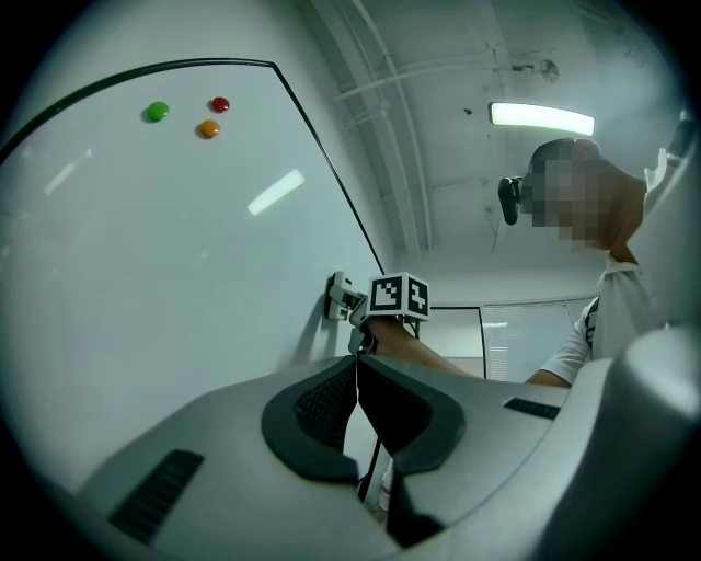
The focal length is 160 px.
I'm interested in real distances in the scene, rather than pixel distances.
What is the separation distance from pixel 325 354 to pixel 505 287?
2688 mm

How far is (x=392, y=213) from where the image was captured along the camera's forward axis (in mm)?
2387

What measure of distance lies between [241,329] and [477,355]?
2.319 metres

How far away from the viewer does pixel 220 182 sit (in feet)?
0.572

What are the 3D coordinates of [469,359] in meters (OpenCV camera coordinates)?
(1.474, 1.016, 1.680)

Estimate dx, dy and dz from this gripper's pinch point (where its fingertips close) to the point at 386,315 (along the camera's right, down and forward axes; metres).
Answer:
(0.044, 0.001, 0.130)

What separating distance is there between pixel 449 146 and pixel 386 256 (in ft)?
5.464

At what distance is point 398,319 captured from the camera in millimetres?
261

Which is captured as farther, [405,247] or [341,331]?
[405,247]

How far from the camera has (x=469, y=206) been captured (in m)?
1.986

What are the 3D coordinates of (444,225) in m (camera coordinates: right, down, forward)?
(1.484, -0.856, 2.366)

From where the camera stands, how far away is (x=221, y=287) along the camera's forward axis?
0.182 meters

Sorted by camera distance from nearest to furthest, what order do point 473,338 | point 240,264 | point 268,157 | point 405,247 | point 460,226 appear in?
point 240,264, point 268,157, point 473,338, point 460,226, point 405,247

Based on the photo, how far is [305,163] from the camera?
0.324m

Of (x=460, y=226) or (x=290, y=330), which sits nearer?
(x=290, y=330)

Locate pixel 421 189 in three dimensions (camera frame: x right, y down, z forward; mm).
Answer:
(952, -1221, 1987)

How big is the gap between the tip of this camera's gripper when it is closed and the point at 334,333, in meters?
0.296

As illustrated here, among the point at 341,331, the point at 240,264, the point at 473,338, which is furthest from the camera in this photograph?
the point at 473,338

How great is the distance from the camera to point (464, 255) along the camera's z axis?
2350 mm

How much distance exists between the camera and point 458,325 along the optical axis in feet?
6.163

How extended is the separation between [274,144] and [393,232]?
2.623 m

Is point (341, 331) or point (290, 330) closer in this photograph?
point (290, 330)

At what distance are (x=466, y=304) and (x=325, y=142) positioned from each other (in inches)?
91.79

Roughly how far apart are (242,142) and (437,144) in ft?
7.337

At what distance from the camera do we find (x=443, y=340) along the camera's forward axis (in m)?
1.895

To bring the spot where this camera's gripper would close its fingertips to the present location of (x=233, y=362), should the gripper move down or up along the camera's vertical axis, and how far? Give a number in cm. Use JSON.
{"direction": "down", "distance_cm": 6.0}

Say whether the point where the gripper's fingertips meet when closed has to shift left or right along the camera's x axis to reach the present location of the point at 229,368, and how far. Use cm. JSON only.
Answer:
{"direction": "left", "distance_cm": 17.1}
